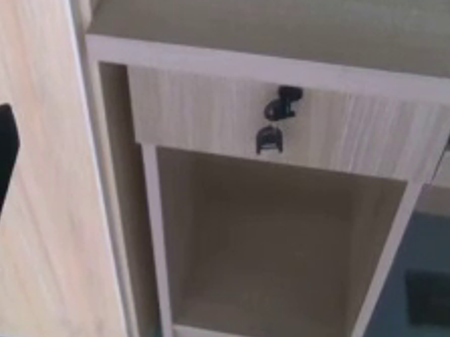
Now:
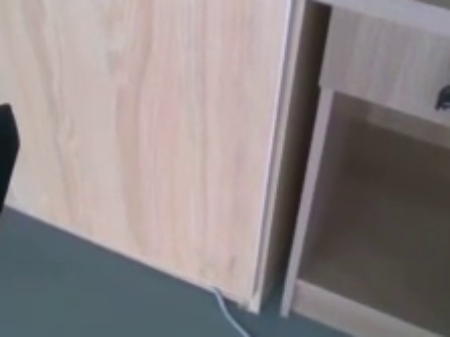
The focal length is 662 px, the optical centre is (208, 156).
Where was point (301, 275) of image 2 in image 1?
[176, 320]
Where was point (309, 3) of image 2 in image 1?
[102, 64]
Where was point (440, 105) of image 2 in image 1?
[261, 148]
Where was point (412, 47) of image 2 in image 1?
[219, 92]
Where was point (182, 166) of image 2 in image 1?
[18, 244]
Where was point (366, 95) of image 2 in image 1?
[187, 146]
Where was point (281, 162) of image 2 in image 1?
[120, 222]
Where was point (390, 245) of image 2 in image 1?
[261, 265]
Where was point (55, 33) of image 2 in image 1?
out of view
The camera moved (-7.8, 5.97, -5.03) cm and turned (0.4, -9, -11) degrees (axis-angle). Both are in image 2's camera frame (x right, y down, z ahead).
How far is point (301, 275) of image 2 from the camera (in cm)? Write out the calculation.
In image 1: (176, 320)
Lens distortion: small
Without the rotation = (176, 320) rotated by (-0.4, 9, 11) degrees = (248, 326)
Shift in x = 248 - 301 = -53 px
Pixels from centre = 248 - 208 = 40 px
Depth = (focal length · move right - pixels from centre · move ahead) / shift = (662 · (-7.8) - 40 · (-5.03)) / (-53) = (-5163.6 - (-201.2)) / (-53) = -4962.4 / (-53) = 93.6 cm
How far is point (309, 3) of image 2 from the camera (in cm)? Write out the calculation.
In image 1: (102, 64)
Lens distortion: small
Without the rotation = (102, 64) rotated by (-0.4, 9, 11) degrees = (225, 61)
Shift in x = 225 - 309 = -84 px
Pixels from centre = 225 - 208 = 17 px
Depth = (focal length · move right - pixels from centre · move ahead) / shift = (662 · (-7.8) - 17 · (-5.03)) / (-84) = (-5163.6 - (-85.51)) / (-84) = -5078.09 / (-84) = 60.5 cm
